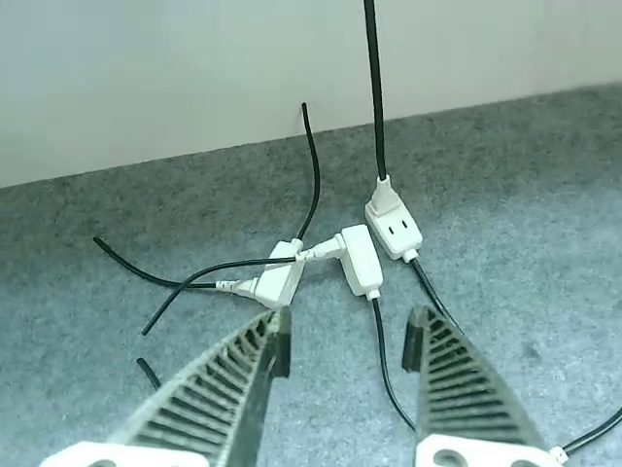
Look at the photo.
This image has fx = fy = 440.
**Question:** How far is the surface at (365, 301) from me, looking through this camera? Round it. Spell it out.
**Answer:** thirty-four centimetres

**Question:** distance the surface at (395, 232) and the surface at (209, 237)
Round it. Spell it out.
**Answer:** sixteen centimetres

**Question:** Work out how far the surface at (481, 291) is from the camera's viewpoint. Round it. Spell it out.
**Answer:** thirty-four centimetres

